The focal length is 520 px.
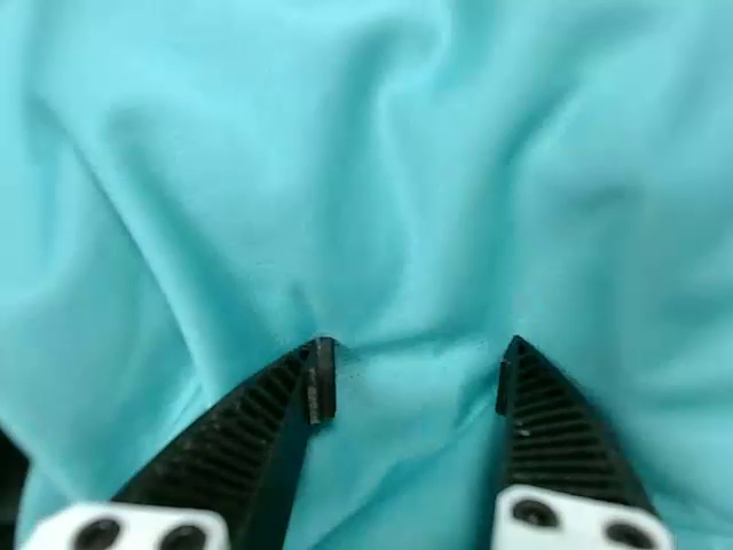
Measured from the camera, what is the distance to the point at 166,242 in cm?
13.3

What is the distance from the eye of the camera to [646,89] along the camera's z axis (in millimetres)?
111

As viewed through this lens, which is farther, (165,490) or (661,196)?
(661,196)

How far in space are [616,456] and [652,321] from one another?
3.9 cm

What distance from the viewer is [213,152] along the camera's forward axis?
130mm

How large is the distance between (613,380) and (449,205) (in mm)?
54

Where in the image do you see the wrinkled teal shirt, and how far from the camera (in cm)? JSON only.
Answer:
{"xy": [345, 173], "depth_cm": 12.7}

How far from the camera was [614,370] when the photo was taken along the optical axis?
0.118 meters

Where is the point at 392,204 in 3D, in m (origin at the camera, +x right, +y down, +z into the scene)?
(0.009, -0.016, 0.126)

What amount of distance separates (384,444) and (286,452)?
0.109ft

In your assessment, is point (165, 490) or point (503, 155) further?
point (503, 155)

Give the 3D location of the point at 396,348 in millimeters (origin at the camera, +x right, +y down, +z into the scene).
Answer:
(11, 19, 129)

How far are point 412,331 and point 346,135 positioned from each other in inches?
1.97

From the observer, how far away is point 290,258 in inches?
5.13

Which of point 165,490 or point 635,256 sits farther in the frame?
point 635,256

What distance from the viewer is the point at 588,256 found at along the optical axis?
118 millimetres

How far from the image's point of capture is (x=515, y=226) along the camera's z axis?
4.74 inches

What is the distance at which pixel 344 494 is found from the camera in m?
0.128
